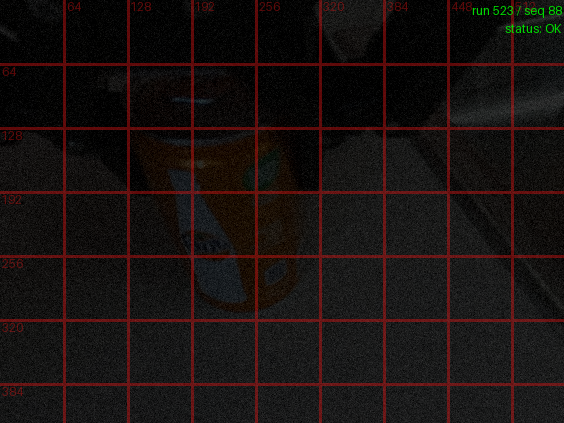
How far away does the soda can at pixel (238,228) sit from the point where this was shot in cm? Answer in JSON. {"answer_cm": 15.2}
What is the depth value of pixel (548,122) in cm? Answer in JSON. {"answer_cm": 42.4}
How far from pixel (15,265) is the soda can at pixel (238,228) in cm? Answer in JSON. {"answer_cm": 14.3}
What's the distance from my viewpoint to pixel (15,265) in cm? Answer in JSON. {"answer_cm": 22.6}
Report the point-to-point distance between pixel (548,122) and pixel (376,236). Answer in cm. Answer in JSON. {"answer_cm": 31.5}
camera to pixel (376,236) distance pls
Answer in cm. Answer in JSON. {"answer_cm": 22.7}
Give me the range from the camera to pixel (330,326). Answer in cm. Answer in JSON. {"answer_cm": 19.5}
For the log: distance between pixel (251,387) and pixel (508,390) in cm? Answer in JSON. {"answer_cm": 10.7}
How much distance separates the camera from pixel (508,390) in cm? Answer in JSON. {"answer_cm": 17.2}
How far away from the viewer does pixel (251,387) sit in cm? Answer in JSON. {"answer_cm": 18.0}
